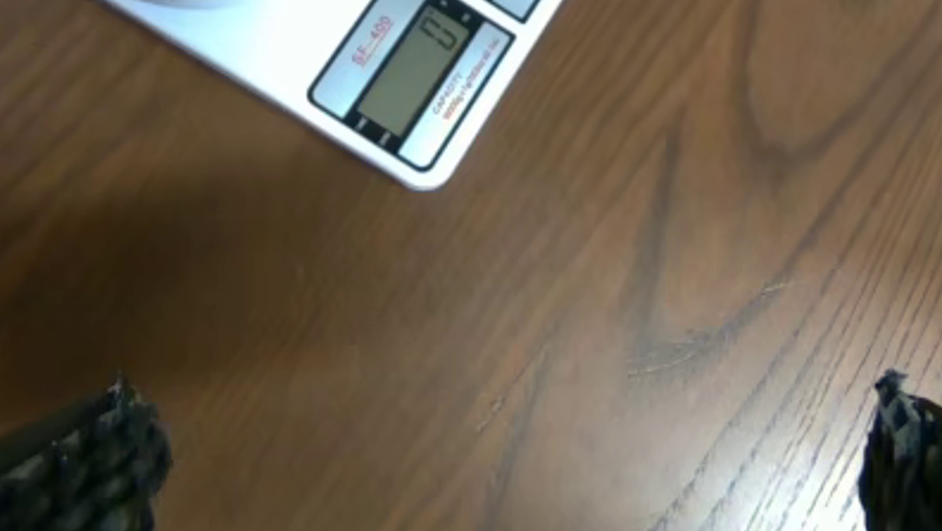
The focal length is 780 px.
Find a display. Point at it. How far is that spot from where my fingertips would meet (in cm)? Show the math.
Where the fingertips would meet: at (512, 438), depth ≈ 9.5 cm
Display: at (431, 44), depth ≈ 30.5 cm
Forward = object depth - fingertip depth = 30.5 - 9.5 = 21.0 cm
Right of the fingertips ≈ -3.4 cm
Down from the fingertips ≈ -8.1 cm
Distance = sqrt(forward^2 + right^2 + down^2) = sqrt(21.0^2 + (-3.4)^2 + (-8.1)^2) = 22.8 cm
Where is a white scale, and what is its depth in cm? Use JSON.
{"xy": [374, 1], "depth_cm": 30.4}
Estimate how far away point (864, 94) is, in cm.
33.3
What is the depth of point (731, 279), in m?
0.310
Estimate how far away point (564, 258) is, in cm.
30.7
